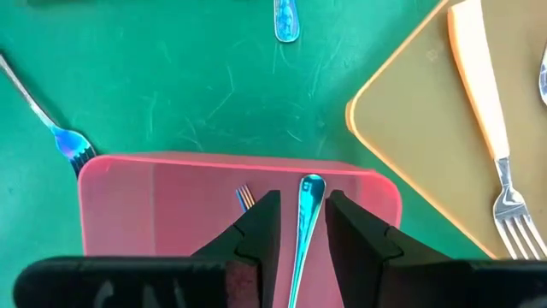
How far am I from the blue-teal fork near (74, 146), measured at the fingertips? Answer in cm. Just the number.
21.9
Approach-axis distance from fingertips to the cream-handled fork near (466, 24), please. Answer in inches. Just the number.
4.0
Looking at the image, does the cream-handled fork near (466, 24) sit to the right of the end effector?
Yes.
